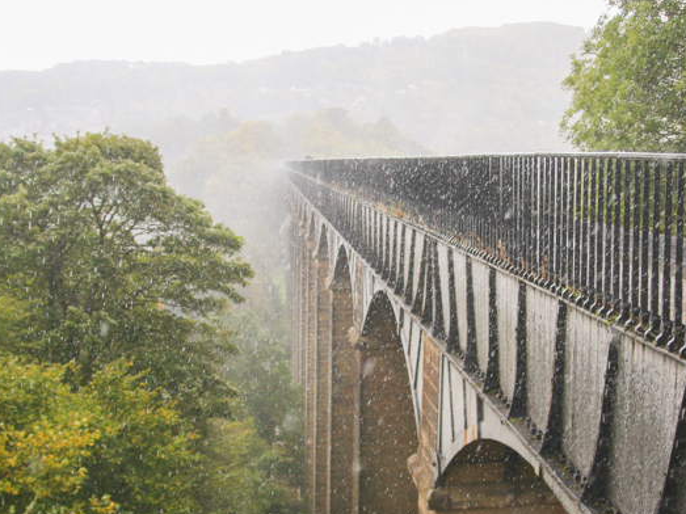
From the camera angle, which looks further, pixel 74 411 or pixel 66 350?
pixel 66 350

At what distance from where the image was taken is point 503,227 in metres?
6.95

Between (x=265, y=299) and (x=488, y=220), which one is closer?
(x=488, y=220)

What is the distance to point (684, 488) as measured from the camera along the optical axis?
368cm

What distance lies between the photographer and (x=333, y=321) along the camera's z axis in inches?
991

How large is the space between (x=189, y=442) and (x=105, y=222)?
6.10 metres

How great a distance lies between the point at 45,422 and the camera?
14066mm

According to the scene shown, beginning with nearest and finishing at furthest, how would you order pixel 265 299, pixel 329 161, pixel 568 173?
1. pixel 568 173
2. pixel 329 161
3. pixel 265 299

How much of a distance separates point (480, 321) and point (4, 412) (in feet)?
35.3

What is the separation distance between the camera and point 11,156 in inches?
879

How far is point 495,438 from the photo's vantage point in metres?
7.02

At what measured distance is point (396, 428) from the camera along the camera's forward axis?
20.4m

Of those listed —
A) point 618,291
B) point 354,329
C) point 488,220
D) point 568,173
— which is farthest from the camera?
point 354,329

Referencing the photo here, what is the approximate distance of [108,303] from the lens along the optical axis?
20712mm

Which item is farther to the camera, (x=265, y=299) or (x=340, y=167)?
(x=265, y=299)

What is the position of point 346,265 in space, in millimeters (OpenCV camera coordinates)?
(121, 221, 20872)

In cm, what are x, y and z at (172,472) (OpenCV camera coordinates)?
(-363, 465, 1823)

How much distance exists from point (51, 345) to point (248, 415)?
74.5 ft

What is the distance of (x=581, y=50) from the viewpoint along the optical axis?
69.2 ft

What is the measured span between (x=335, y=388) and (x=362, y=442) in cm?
420

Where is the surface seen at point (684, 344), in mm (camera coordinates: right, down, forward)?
(1584, 406, 3764)

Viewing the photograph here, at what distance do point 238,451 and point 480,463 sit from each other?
18728 mm

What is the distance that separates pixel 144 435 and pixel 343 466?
7735 mm
